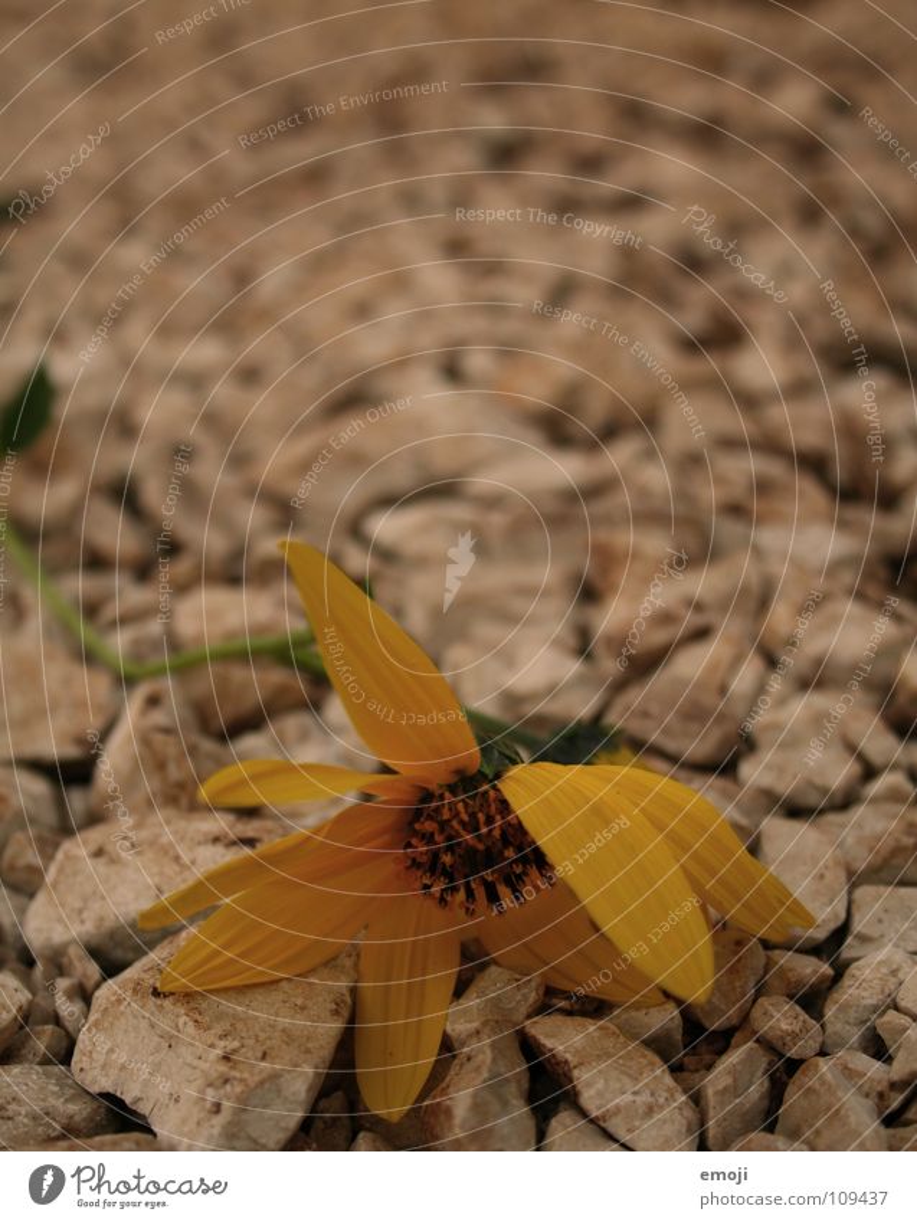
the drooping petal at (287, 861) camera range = 17.3 cm
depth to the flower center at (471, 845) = 17.4 cm
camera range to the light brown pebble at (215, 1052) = 17.0 cm
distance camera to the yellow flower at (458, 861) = 17.5 cm
